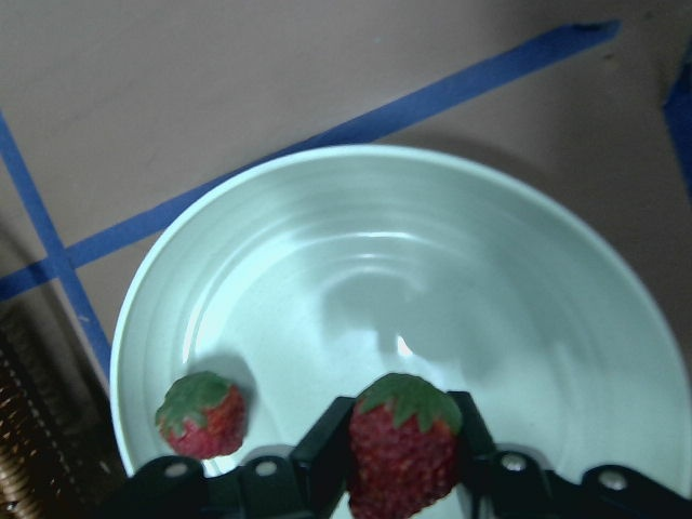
How far is the point at (253, 228) located from the point at (25, 289) (m)?

0.120 m

Can you tell me which is farther away, the point at (210, 314) or the point at (562, 355)?

The point at (210, 314)

Straight-line distance, the point at (210, 314) to the point at (562, 355) (m)?

0.129 m

Quick one: the point at (266, 394) or the point at (670, 386), which is farther out from the camera?

The point at (266, 394)

i need the depth for the point at (253, 228)
[m]

0.179 m

I'm trying to figure out if the point at (274, 162) or the point at (25, 289) is closer to the camera. Which?

The point at (274, 162)

What's the as-the-crow-flies distance from the point at (670, 386) to the point at (274, 162) (m)?

0.141 m

